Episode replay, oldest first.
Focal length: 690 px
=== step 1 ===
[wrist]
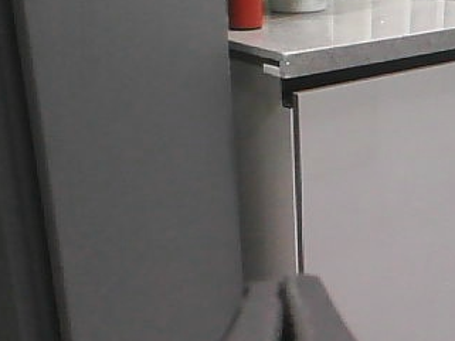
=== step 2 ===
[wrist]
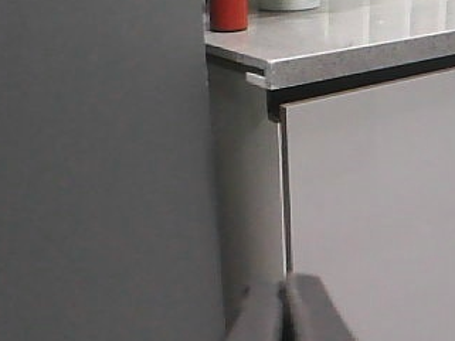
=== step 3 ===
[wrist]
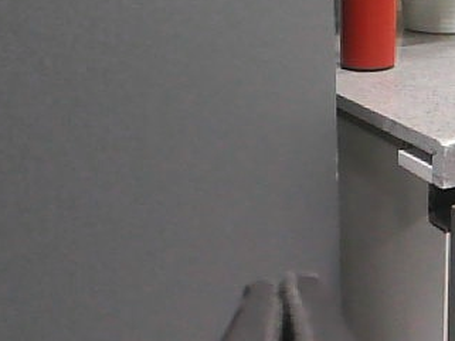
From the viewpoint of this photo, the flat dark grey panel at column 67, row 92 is 18.2 inches away.
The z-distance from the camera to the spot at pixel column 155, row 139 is 20.1 inches.
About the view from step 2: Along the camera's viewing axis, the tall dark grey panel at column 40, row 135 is 30.0 inches out.
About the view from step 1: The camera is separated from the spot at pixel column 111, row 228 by 34.5 inches.
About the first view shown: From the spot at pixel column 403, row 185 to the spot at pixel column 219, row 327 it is 17.1 inches.
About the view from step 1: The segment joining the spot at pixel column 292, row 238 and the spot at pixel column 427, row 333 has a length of 17.3 inches.
